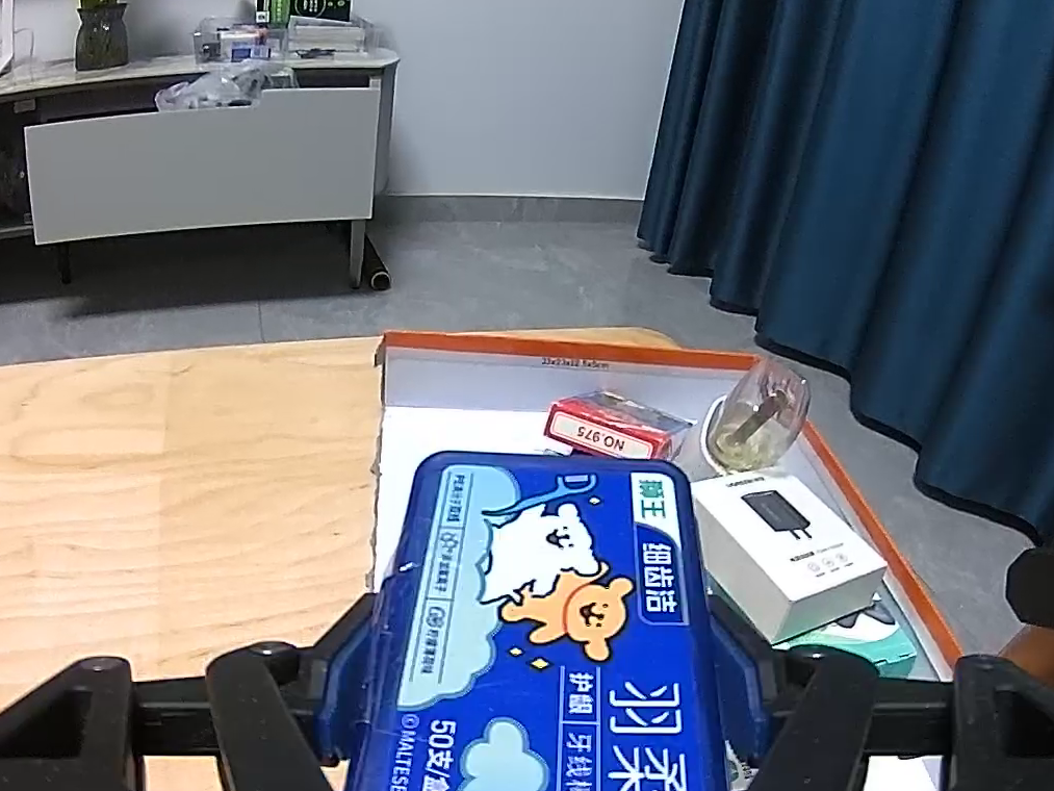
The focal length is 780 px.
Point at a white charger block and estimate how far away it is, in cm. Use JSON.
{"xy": [780, 553], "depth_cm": 29.8}
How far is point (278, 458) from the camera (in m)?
0.396
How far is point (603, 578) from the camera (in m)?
0.128
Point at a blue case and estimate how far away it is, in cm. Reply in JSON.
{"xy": [543, 633], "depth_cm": 11.9}
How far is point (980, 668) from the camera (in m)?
0.087
